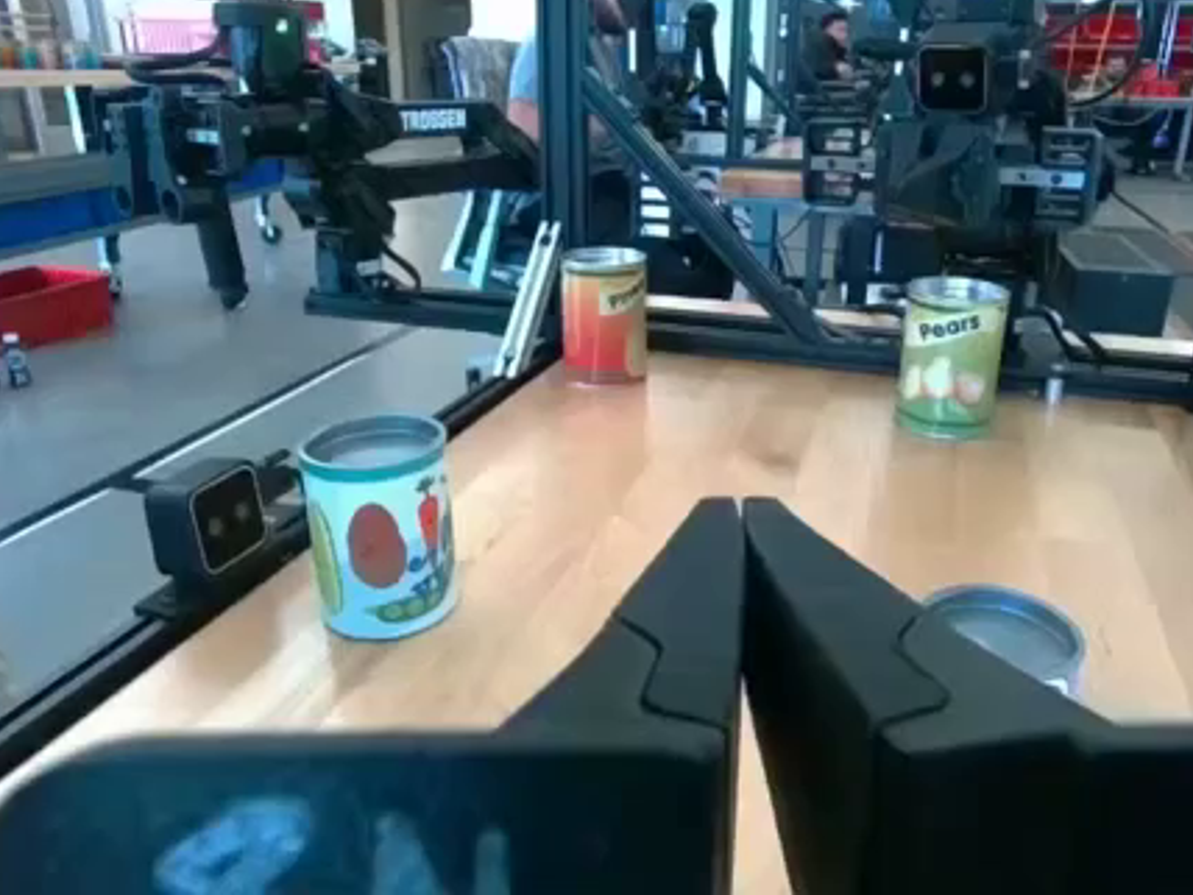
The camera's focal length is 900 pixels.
1. Please, the length of the green-yellow can, in millimeters?
108 mm
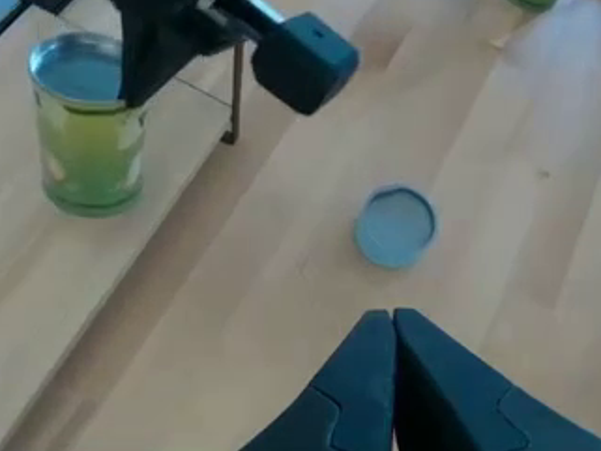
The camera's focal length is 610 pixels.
2. Please, the length of the can at pixel 88,126, in millimeters?
129 mm
